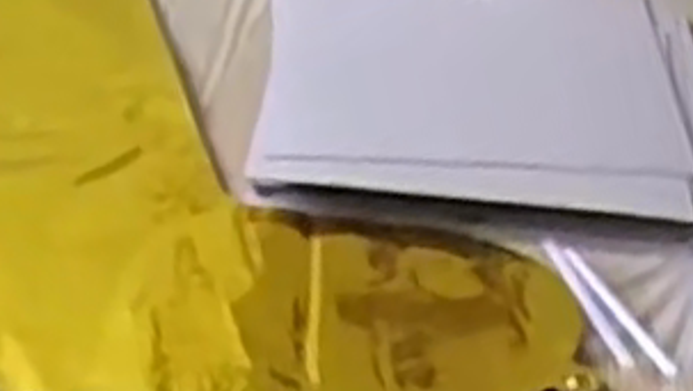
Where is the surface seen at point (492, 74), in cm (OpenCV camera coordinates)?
(7.2, -6.0, 73.3)

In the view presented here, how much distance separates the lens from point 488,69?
73.6 centimetres

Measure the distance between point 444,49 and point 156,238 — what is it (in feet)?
0.660

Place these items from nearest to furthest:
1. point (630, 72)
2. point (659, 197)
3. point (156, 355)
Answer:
point (156, 355) → point (659, 197) → point (630, 72)

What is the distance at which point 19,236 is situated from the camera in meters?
0.620

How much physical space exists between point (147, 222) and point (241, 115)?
101 mm

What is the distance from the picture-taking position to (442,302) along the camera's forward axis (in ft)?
1.974

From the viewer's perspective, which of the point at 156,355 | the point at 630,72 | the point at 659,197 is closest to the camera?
the point at 156,355

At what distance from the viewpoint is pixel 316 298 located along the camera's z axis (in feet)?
1.972

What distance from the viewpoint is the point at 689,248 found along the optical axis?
0.636 m

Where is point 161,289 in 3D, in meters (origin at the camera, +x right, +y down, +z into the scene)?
(-0.073, 0.037, 0.596)

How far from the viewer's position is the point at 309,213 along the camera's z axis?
649 millimetres

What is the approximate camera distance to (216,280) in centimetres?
60.5

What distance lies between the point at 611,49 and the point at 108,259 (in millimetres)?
290

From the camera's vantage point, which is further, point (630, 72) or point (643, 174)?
point (630, 72)

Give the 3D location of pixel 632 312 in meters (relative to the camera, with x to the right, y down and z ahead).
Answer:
(0.116, 0.048, 0.603)

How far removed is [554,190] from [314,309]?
137 millimetres

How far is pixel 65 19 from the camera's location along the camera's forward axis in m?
0.759

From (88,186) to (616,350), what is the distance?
0.778ft

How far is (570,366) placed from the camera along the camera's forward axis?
57.3cm

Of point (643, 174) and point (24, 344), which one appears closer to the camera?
point (24, 344)

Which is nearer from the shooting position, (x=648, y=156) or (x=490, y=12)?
(x=648, y=156)

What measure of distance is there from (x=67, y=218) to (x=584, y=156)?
235mm
